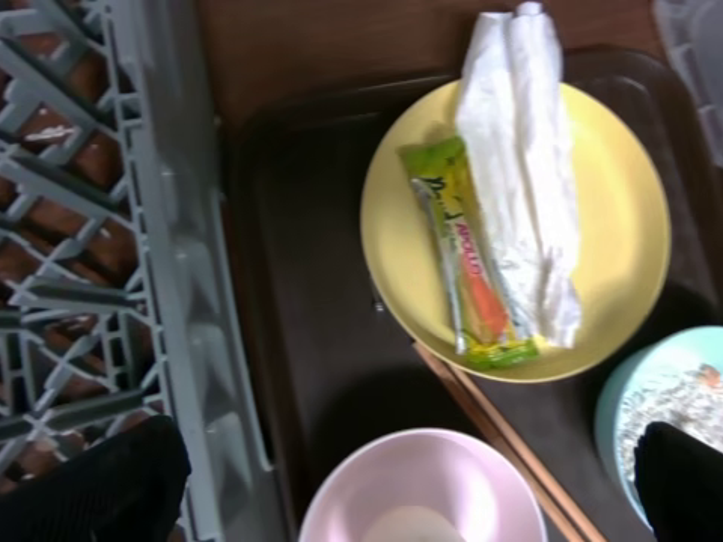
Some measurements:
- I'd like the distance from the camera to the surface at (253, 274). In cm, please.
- Roughly 28.8 centimeters
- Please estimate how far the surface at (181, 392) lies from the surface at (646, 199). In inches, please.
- Roughly 10.9 inches
